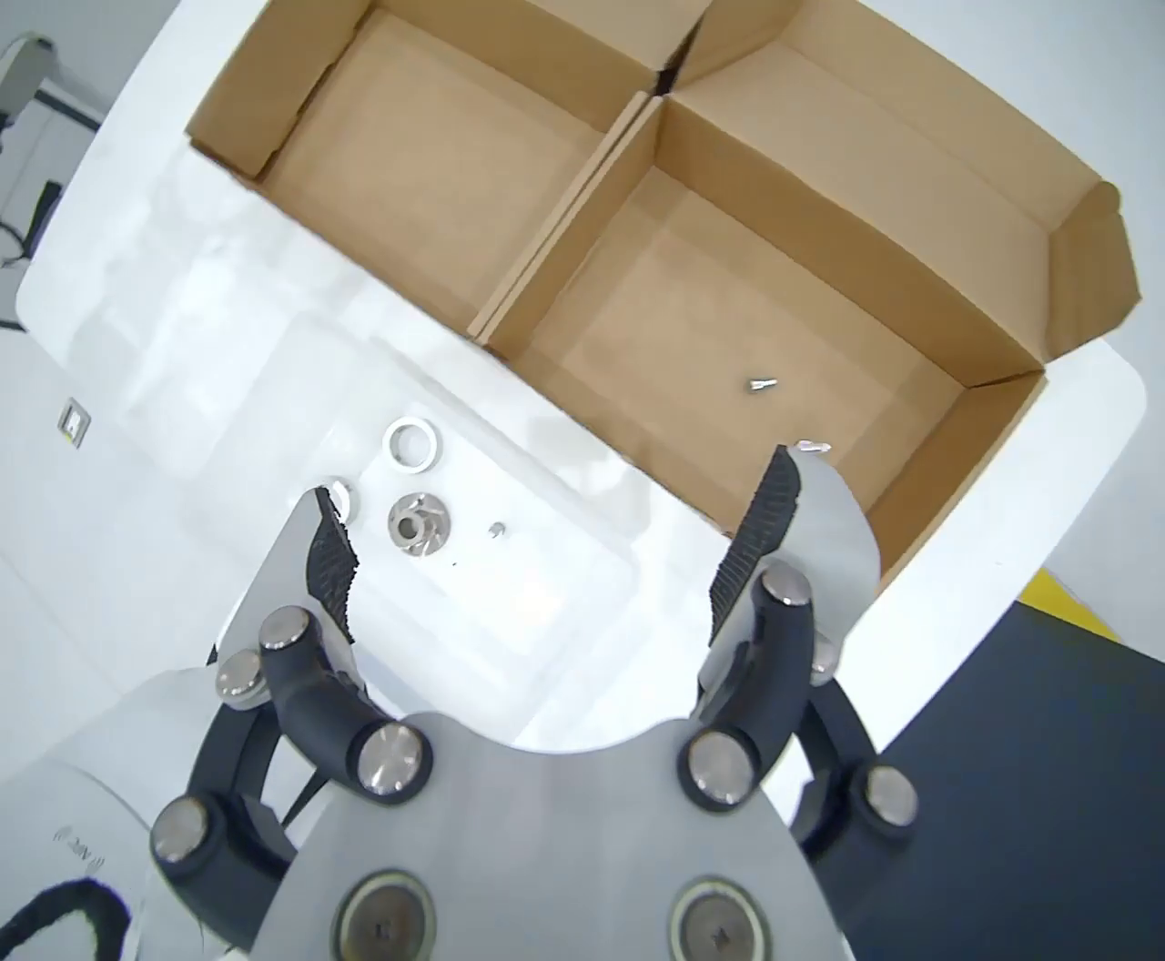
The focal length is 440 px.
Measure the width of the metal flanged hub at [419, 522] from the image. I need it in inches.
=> I'd estimate 2.0 in.
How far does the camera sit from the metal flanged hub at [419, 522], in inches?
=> Close to 14.5 in.
